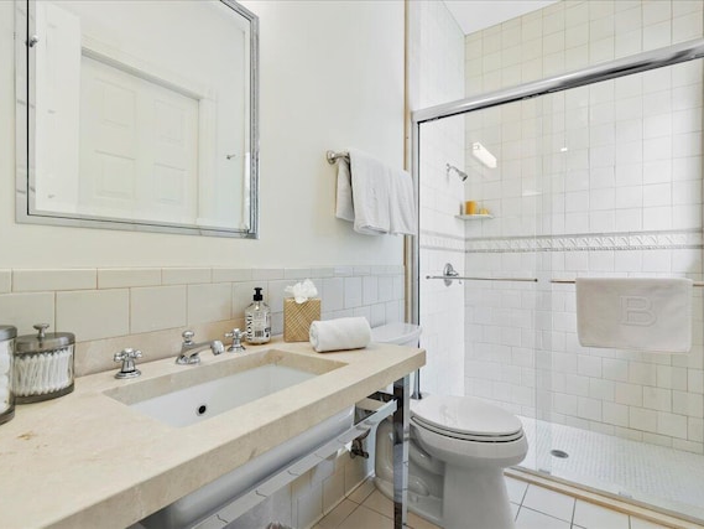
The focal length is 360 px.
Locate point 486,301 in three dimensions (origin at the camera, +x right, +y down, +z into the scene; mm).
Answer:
(849, 233, 2265)

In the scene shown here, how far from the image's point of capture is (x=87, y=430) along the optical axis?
51 centimetres

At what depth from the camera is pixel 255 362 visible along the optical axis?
3.16 feet

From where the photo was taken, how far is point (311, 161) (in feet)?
4.47

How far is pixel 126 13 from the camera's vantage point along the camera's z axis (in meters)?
0.87

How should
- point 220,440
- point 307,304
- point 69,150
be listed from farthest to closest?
point 307,304 → point 69,150 → point 220,440

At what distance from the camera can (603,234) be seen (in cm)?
208

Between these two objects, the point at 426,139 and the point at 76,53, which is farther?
the point at 426,139

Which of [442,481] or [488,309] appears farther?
[488,309]

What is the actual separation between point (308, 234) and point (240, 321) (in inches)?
16.8

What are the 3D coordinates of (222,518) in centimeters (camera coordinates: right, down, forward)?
(-19, 38, 55)

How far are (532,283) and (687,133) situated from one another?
3.69ft

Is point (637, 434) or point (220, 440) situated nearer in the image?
point (220, 440)

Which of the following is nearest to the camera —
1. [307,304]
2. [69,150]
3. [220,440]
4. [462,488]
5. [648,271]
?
[220,440]

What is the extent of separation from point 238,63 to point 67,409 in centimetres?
100

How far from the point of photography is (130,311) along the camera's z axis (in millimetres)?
840

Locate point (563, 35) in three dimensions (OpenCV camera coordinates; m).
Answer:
(1.43, -1.55, 2.43)

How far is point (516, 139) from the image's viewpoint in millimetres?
2223

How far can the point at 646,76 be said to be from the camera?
6.61ft

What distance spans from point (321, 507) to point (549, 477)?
109 cm

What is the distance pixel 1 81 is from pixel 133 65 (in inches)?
10.6

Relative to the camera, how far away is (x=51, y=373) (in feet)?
2.05

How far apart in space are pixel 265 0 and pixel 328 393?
124cm
